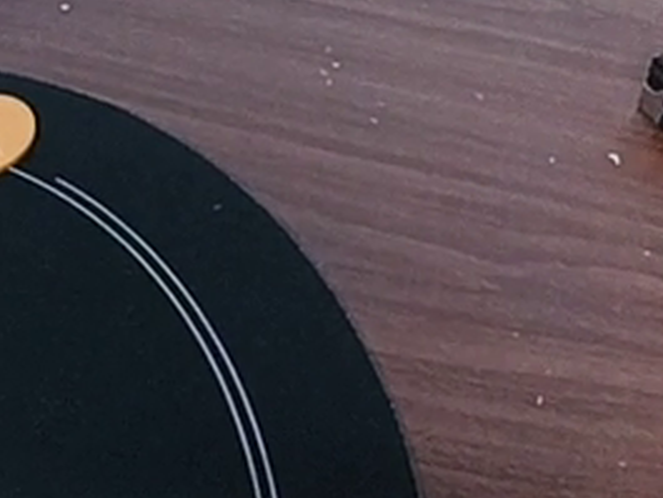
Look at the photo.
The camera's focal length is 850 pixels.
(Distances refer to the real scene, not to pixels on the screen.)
Please estimate how far point (611, 366) lies from point (604, 269). No need to be exact. -> 5cm
Please estimate how far point (594, 53) lies from point (153, 319). No need to be exact. -> 27cm
Please estimate how far point (161, 128) lies from point (163, 251). No need to be exact. -> 7cm
